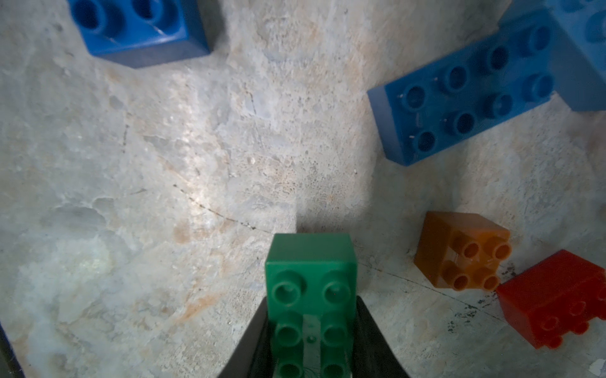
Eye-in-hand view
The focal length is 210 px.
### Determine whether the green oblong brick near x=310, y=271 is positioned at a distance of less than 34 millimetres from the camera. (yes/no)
No

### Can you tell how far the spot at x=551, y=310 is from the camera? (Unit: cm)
That's 12.0 centimetres.

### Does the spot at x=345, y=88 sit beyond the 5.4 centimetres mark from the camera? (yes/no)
Yes

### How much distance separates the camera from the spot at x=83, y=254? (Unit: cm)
10.2 centimetres, roughly.

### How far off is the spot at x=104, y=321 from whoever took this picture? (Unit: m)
The spot at x=104, y=321 sits about 0.114 metres away.

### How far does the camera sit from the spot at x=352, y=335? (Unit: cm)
It's roughly 7.8 centimetres from the lens.

